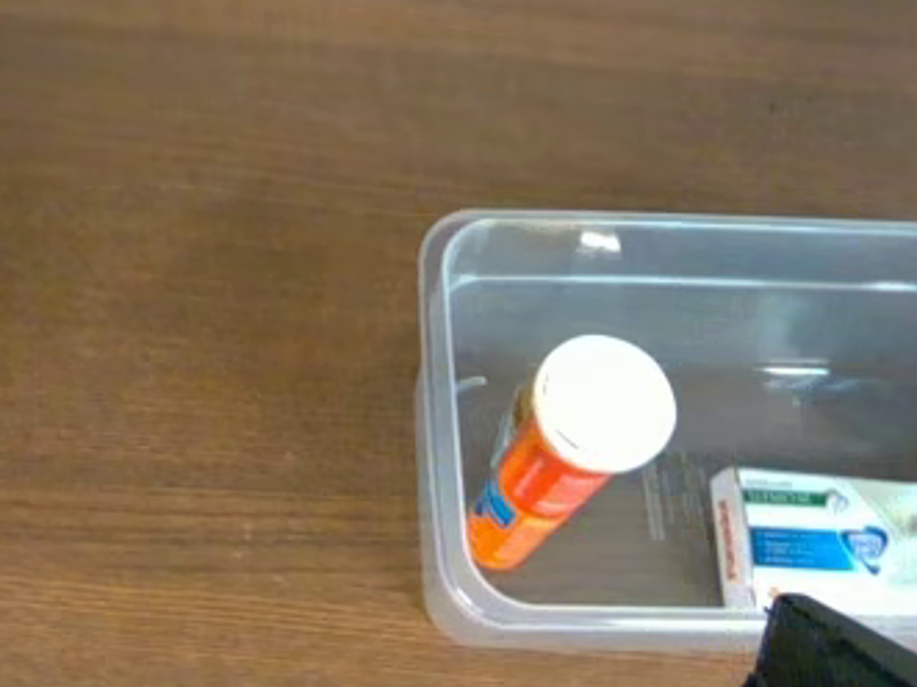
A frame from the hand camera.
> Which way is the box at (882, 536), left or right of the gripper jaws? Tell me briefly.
Hmm, right.
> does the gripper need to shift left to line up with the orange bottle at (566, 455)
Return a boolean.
False
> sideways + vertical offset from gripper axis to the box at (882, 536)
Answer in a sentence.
Aligning the claw with the box at (882, 536) in the end effector's frame takes 20.1 cm right and 13.8 cm down.
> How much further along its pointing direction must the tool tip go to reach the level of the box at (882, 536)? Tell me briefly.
Approx. 18.9 cm.
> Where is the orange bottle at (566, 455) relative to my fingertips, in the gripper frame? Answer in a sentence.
Move 5.7 cm right, 5.1 cm down and 11.3 cm forward.
